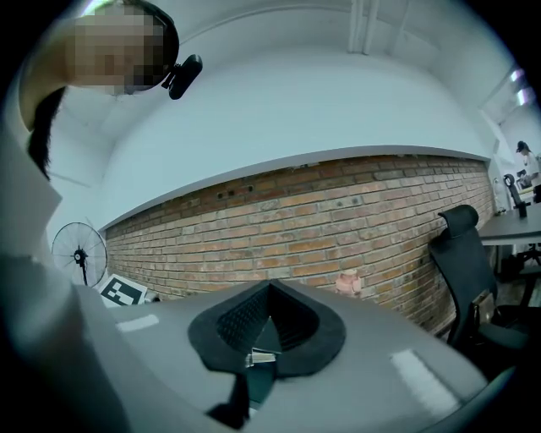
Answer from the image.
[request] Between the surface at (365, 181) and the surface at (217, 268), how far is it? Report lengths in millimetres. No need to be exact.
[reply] 959 millimeters
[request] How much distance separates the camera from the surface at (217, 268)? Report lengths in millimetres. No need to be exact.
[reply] 672 millimeters
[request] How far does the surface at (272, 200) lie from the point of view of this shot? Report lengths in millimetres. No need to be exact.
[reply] 670 millimeters
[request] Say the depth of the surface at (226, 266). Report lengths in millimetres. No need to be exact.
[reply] 663 millimeters
